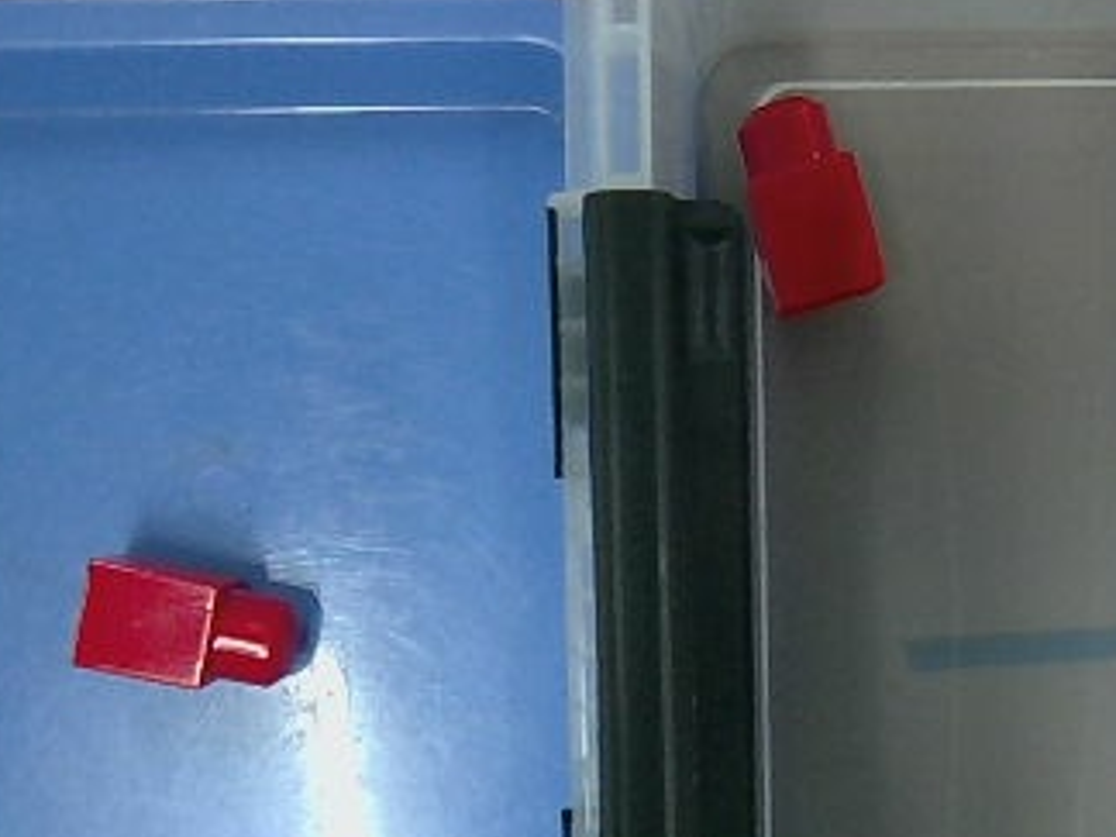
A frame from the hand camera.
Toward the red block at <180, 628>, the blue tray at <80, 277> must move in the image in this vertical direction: down.
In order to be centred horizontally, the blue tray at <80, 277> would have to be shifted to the right.
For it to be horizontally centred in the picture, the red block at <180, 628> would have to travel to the right.
